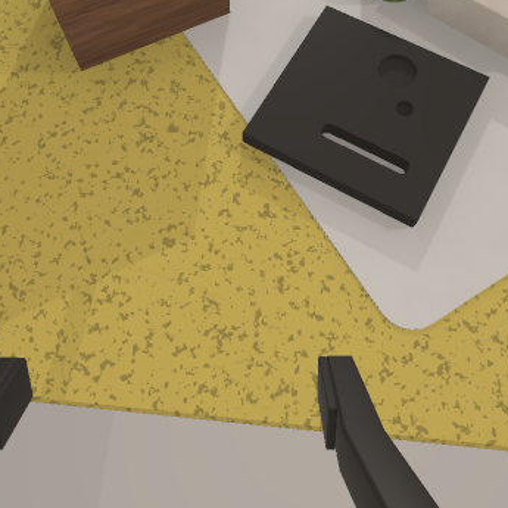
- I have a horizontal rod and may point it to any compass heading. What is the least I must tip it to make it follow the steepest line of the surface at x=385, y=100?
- 0 deg
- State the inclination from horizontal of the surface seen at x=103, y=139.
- 0 deg
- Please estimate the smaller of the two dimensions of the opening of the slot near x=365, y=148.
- 0.01 meters
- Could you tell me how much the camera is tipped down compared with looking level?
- 72 deg
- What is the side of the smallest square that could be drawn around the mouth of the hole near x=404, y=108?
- 0.01 meters
